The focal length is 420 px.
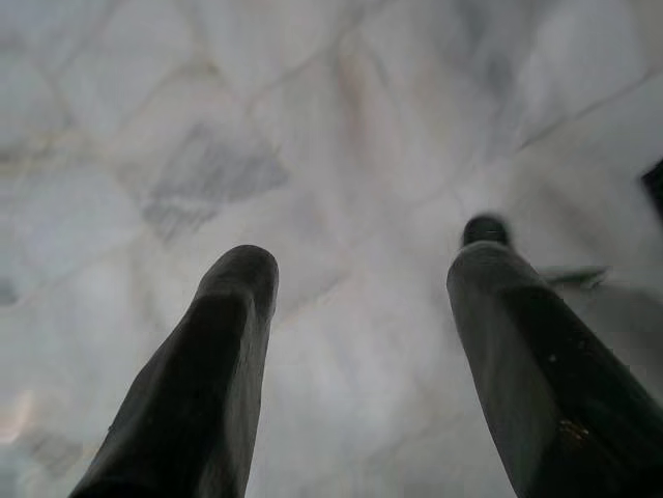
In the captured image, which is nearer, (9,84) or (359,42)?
(359,42)

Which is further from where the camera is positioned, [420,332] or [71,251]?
[71,251]

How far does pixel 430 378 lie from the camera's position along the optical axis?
64.0 cm

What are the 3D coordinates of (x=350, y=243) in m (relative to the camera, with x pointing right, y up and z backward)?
(0.024, 0.012, -0.637)

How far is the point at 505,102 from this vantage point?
585mm

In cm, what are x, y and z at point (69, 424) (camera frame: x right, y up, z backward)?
(-51.1, -33.4, -79.3)

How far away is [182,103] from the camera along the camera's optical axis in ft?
2.154

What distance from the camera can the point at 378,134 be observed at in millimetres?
615

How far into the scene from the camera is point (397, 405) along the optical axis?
651mm

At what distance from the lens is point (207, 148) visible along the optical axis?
0.658 m

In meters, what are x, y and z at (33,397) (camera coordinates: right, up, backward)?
(-0.587, -0.285, -0.801)

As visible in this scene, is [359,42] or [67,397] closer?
[359,42]

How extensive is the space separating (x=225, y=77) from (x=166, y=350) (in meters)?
0.659

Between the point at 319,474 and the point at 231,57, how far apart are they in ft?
2.229

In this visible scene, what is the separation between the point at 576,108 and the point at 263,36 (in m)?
0.464

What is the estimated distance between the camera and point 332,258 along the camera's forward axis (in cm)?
64.4

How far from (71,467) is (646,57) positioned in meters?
1.177

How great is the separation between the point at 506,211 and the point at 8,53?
0.884 m

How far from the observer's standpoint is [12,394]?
0.809m

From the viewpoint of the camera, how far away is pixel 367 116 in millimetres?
615

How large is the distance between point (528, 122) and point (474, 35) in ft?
0.473
